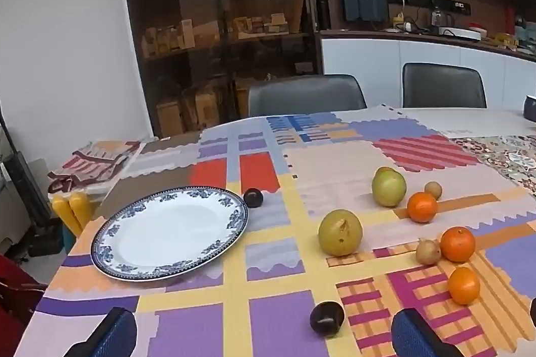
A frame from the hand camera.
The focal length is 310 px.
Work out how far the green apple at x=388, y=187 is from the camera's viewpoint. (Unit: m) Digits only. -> 0.377
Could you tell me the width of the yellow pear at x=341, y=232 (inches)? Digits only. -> 1.9
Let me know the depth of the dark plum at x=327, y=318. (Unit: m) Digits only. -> 0.236
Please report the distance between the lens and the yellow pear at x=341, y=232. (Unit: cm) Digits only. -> 30.6
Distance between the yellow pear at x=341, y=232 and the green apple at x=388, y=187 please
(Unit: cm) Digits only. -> 12.3
